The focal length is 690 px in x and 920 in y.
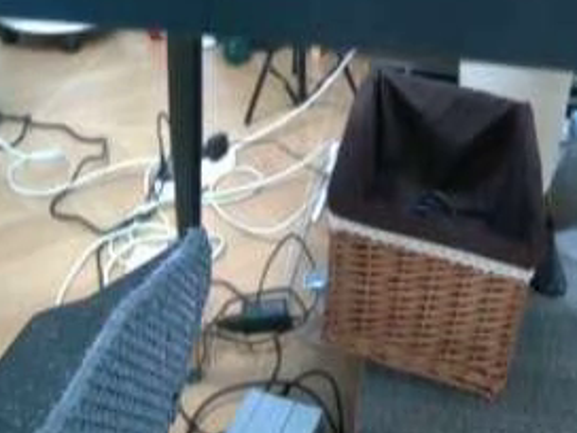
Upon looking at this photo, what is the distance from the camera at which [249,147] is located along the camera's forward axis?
6.322ft

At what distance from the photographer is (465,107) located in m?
1.276

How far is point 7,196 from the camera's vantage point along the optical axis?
5.789 ft

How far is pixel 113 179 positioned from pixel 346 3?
1663 millimetres

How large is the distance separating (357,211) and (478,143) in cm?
43.5

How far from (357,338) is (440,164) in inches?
15.50

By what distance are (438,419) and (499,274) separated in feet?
0.632

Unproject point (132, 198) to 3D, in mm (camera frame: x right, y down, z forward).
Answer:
(-354, -32, 1737)

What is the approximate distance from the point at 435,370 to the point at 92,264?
0.812 meters

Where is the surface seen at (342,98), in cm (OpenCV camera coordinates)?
(17.8, -27.7, 215.6)

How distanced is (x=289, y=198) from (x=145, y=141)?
0.471m

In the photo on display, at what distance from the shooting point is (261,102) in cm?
215.5

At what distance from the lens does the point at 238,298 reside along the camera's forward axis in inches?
56.55

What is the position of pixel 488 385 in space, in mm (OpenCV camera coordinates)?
(309, 194, 1013)

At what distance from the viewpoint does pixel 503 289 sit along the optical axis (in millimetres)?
954

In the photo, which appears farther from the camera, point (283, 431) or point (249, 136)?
point (249, 136)

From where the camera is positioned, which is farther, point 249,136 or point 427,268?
point 249,136

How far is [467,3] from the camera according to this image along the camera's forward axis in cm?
19.4

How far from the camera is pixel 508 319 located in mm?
968

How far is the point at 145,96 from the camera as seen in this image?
219.5 centimetres
